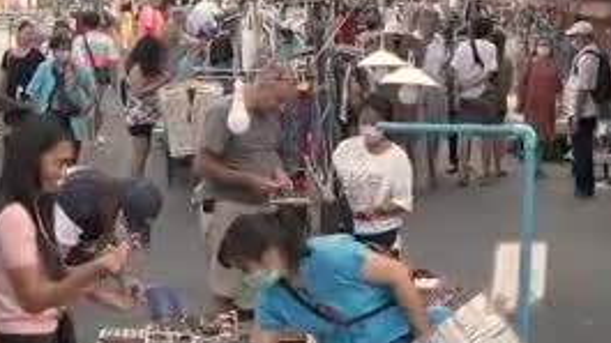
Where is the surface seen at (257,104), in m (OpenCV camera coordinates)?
(-0.25, -0.35, 9.90)

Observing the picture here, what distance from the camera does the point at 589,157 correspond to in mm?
17824

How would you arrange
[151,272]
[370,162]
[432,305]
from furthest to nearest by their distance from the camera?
[151,272] → [370,162] → [432,305]

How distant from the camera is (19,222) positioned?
6.10 metres

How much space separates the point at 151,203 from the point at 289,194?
7.85 ft

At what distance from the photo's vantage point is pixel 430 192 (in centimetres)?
1823

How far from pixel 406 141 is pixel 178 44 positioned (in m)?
9.41

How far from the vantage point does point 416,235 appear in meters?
15.2

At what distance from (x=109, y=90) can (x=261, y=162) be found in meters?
18.3

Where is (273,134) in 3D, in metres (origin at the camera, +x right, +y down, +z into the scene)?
(-0.17, -0.19, 10.06)

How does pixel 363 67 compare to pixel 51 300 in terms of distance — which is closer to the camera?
pixel 51 300

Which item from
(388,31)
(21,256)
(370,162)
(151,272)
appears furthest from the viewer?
(388,31)

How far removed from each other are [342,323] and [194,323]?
101 inches

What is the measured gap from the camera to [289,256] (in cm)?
661

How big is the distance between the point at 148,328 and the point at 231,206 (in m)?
1.02

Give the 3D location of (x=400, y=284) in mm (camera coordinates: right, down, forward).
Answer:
(324, 388, 6589)

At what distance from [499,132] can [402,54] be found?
46.2ft

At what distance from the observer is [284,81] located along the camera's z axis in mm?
10412

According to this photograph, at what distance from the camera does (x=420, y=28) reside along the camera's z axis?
2359cm

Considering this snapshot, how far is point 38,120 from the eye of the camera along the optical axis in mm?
6296

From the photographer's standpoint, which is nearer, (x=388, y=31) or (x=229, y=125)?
(x=229, y=125)

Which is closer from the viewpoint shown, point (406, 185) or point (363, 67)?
point (406, 185)

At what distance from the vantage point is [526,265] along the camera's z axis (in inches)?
246
